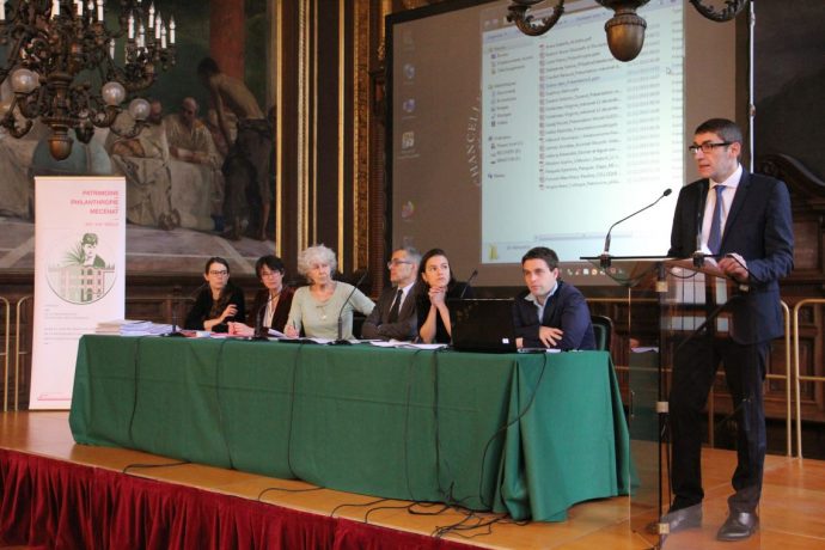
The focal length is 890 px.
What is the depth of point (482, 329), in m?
3.08
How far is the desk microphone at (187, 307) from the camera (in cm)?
437.9
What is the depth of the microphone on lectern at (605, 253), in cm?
263.3
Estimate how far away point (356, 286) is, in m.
4.57
